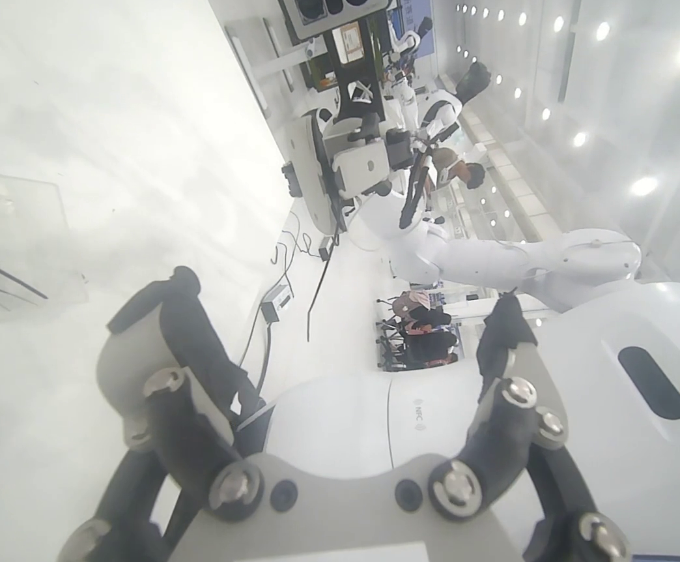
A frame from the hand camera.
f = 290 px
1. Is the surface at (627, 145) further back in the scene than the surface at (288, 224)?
Yes.
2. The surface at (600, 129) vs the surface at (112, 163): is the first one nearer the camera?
No.
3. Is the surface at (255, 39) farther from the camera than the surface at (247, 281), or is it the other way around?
surface at (255, 39)
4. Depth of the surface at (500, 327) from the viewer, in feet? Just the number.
0.3
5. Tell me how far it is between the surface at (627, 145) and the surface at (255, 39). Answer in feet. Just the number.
15.7
